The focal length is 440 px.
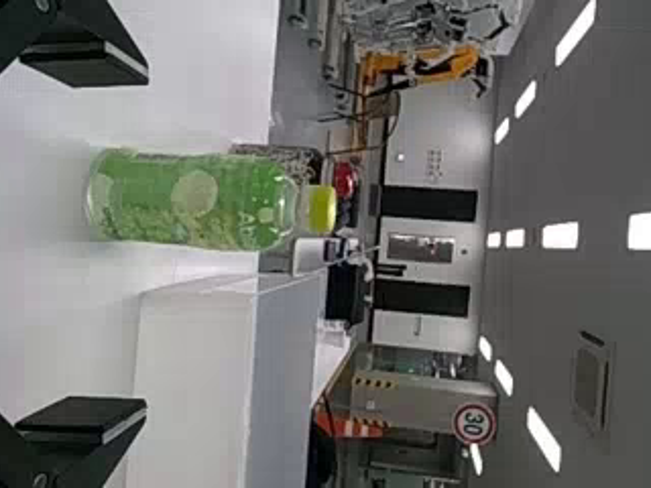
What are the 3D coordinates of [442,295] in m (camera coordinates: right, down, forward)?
(1.912, 0.846, 7.052)

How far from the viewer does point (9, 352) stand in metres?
0.248

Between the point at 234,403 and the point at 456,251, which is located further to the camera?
the point at 456,251

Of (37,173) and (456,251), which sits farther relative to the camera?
(456,251)

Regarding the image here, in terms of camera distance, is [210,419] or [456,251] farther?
[456,251]

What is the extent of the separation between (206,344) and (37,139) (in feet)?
0.562

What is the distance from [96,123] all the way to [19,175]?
68mm

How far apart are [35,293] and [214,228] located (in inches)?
4.17

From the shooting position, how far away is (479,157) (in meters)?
7.060

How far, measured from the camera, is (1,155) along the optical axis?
0.782ft

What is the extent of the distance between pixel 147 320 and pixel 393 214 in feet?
21.785

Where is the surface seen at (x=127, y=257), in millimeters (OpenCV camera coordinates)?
(-145, 10, 335)

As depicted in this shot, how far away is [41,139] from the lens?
0.855ft

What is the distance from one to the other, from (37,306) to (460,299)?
724.6 centimetres

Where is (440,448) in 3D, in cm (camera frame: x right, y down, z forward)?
(179.7, 319.2, 673.0)

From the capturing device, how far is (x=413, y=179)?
22.725ft

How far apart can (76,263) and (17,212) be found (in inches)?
2.02

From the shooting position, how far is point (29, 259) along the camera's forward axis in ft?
0.843

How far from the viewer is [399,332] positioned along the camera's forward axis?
695.6 centimetres

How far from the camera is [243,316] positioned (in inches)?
13.14

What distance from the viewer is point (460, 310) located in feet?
23.096
